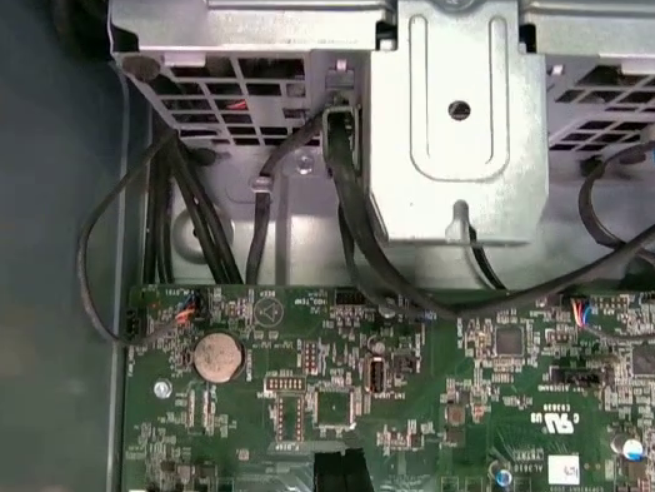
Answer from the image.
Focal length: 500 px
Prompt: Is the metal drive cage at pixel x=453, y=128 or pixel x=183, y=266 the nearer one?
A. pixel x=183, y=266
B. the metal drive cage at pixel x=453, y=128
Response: B

